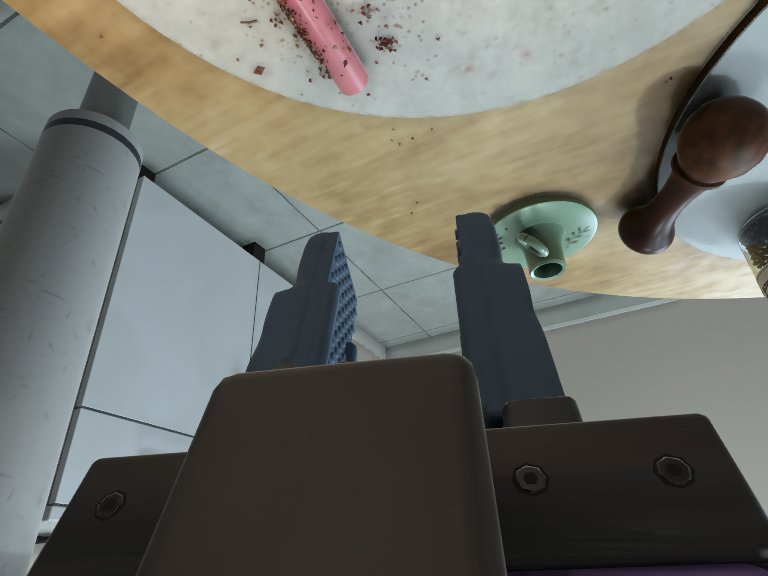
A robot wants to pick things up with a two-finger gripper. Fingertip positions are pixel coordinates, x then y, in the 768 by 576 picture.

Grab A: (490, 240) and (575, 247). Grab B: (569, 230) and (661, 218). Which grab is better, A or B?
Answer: A

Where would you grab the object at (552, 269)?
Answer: [[503, 246], [574, 227]]

